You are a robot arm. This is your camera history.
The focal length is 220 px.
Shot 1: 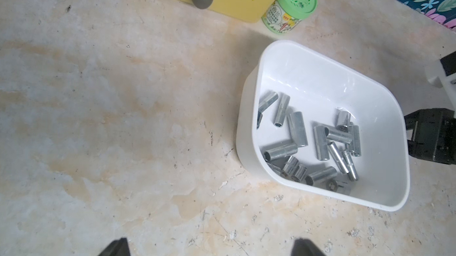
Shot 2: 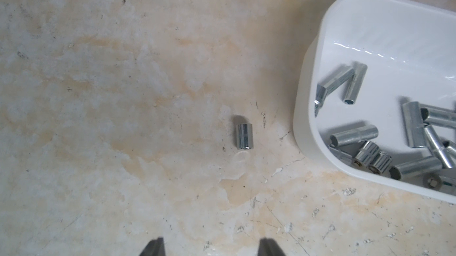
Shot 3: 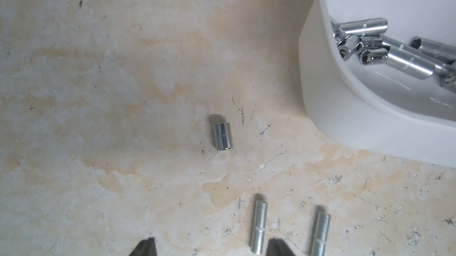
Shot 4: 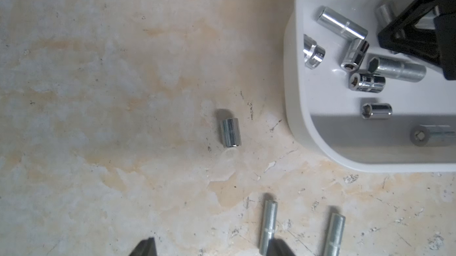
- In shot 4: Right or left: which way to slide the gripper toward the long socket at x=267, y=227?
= right
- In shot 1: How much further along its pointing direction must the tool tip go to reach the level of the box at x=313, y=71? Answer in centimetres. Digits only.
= 24.6
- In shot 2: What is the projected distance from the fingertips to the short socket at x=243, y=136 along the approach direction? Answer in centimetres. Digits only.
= 13.8
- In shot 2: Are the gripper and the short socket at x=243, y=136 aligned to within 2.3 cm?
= No
